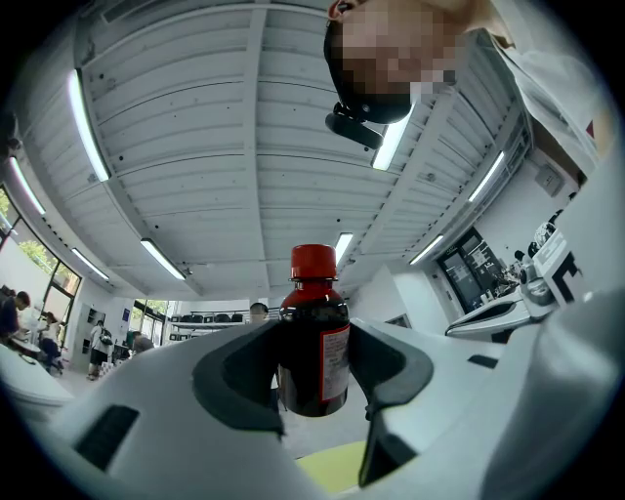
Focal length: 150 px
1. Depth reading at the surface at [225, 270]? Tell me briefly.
2.78 meters or so.
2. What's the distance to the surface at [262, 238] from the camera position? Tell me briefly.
It's about 2.08 meters away.
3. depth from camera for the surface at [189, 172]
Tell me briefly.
Estimated at 1.24 meters.
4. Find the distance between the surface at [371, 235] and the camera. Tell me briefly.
Close to 2.66 meters.
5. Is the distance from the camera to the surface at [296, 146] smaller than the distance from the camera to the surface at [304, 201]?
yes
